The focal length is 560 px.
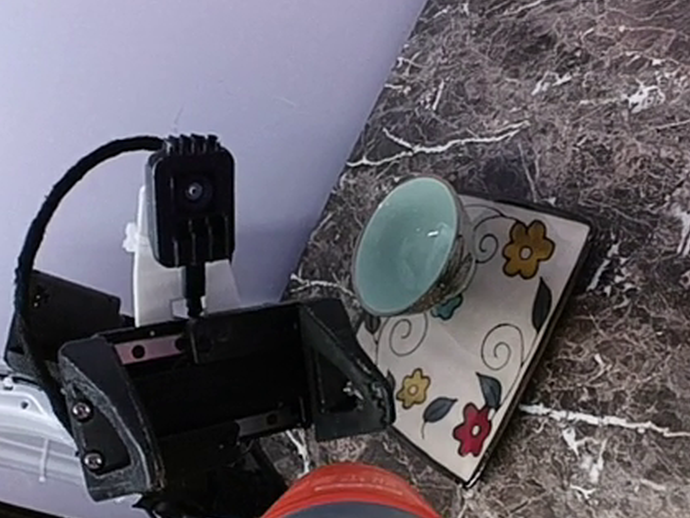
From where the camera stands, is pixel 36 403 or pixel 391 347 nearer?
pixel 36 403

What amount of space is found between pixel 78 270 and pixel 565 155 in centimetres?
56.2

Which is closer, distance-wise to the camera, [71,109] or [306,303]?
[306,303]

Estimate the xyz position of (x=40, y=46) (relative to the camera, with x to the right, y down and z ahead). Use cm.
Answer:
(-35.9, -25.3, 56.9)

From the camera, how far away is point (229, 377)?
0.815ft

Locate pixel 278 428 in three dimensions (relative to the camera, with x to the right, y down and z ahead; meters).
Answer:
(-0.032, 0.081, 0.261)

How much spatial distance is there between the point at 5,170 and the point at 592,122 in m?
0.624

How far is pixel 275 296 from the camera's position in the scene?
2.541ft

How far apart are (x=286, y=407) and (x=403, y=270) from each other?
23.6 centimetres

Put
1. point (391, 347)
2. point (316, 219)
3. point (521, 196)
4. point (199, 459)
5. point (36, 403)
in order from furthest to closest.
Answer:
1. point (316, 219)
2. point (391, 347)
3. point (521, 196)
4. point (36, 403)
5. point (199, 459)

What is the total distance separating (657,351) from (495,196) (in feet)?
0.702

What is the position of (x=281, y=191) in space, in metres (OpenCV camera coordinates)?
(-0.084, -0.090, 0.747)

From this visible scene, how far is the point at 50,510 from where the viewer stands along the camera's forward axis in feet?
2.256

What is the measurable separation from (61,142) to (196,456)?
51.6 centimetres

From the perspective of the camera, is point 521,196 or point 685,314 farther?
point 521,196

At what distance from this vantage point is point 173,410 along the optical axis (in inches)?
9.30

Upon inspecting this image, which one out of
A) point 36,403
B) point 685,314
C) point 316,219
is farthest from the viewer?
point 316,219

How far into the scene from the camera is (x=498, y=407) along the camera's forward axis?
375 millimetres

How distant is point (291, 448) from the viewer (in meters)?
0.580

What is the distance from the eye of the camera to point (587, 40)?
1.498ft

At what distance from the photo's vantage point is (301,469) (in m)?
0.552

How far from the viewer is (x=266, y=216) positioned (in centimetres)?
74.5

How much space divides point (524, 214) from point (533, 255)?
3.5cm
